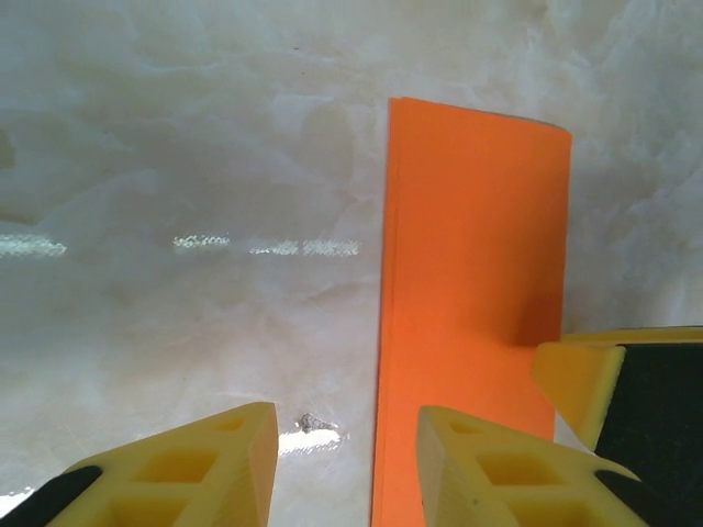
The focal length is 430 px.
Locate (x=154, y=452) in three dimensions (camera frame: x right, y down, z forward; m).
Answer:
(-0.030, 0.030, 0.069)

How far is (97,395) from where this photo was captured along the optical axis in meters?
0.122

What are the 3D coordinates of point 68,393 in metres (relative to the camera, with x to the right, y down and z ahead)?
(-0.076, 0.035, 0.118)

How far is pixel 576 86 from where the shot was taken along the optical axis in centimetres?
20.0

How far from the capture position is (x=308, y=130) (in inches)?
5.61

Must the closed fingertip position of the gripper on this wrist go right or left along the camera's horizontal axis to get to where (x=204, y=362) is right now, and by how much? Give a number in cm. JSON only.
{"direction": "left", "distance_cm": 4.4}

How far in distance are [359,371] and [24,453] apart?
0.338ft

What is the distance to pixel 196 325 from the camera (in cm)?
13.2

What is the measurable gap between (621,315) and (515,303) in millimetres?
84

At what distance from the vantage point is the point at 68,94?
0.112 metres

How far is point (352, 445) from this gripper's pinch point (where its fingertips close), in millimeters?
76

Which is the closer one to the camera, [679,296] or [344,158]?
[344,158]

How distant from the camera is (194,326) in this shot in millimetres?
132

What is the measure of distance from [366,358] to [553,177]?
122 millimetres

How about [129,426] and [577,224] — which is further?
[577,224]

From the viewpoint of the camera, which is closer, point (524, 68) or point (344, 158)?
point (344, 158)

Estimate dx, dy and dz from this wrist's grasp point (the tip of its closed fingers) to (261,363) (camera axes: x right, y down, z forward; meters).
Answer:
(-0.028, -0.002, 0.049)

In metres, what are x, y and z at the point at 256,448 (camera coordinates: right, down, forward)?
(-0.015, 0.031, 0.075)

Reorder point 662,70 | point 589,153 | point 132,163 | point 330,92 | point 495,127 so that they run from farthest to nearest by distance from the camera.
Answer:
point 662,70, point 589,153, point 495,127, point 330,92, point 132,163

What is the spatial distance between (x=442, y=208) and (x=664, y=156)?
15.9 cm

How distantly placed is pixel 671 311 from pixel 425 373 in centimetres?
18.4

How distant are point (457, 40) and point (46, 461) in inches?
7.70

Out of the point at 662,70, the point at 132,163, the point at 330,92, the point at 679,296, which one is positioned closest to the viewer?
the point at 132,163

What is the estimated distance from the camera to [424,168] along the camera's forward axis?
16.5cm

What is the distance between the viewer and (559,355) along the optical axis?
0.466 feet

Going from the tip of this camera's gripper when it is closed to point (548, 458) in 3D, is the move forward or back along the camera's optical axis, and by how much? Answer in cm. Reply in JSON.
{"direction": "back", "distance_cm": 2.6}

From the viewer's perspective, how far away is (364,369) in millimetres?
161
